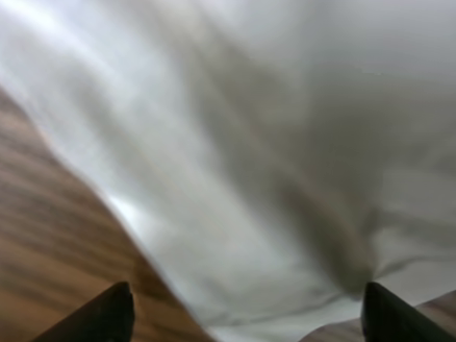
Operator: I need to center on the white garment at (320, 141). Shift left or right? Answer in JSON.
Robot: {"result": "right"}
